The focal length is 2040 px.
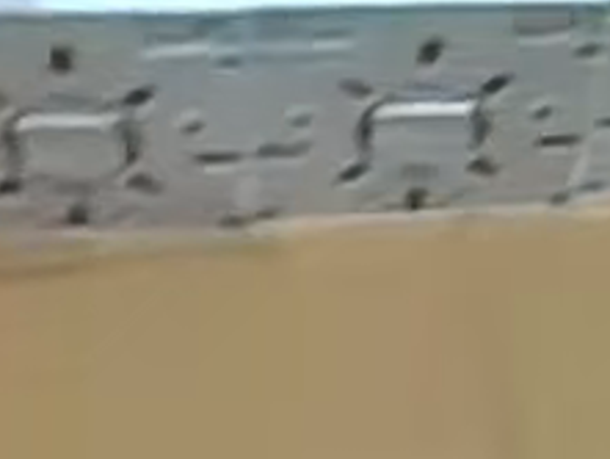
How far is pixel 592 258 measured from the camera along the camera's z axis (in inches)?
20.88

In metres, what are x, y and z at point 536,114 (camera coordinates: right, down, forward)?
(0.058, -0.029, 0.506)

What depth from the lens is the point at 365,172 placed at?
1.717 feet

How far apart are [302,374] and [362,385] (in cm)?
1.5

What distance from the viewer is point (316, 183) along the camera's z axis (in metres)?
0.524

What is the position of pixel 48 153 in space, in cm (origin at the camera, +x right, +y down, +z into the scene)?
(-6.3, -1.9, 50.9)

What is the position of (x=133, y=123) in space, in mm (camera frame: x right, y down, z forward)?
(-41, -26, 502)

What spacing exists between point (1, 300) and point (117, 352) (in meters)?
0.039

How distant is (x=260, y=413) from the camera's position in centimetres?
49.5

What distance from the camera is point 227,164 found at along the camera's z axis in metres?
0.516

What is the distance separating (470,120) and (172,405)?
4.01 inches

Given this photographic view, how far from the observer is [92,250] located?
537 mm

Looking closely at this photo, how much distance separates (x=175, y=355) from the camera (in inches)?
19.74

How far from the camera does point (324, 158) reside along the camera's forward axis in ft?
1.695

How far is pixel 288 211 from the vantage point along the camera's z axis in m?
0.534
